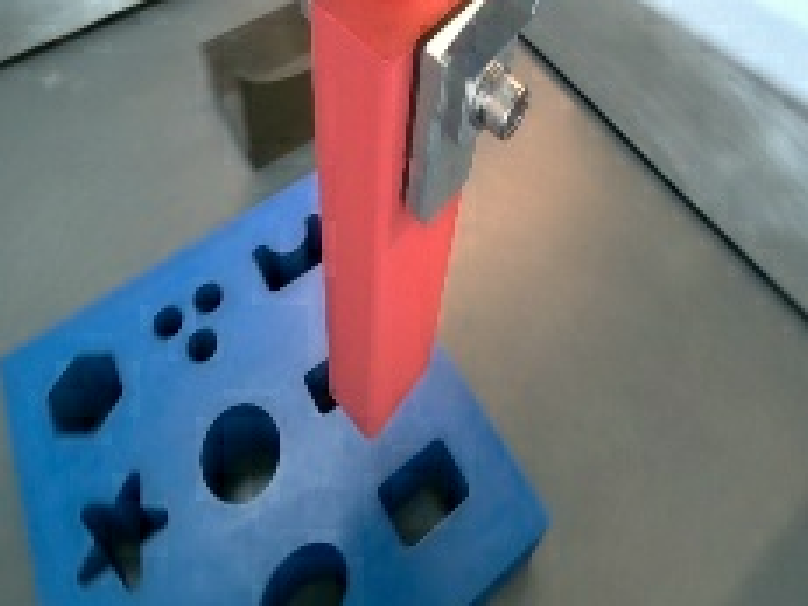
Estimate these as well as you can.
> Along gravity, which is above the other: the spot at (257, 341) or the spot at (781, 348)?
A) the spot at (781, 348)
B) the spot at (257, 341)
B
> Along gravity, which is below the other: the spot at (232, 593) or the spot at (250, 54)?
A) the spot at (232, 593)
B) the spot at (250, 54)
B
